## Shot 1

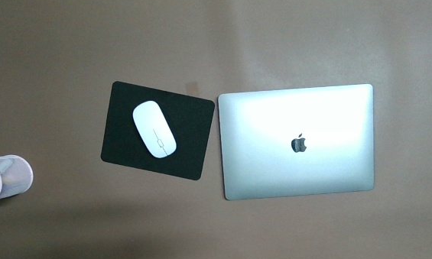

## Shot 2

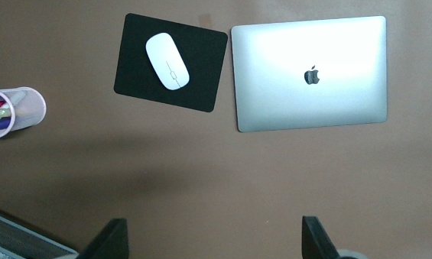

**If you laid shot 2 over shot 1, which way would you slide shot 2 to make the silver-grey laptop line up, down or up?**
down

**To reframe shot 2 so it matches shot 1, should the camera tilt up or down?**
up

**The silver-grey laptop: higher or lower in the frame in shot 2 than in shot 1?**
higher

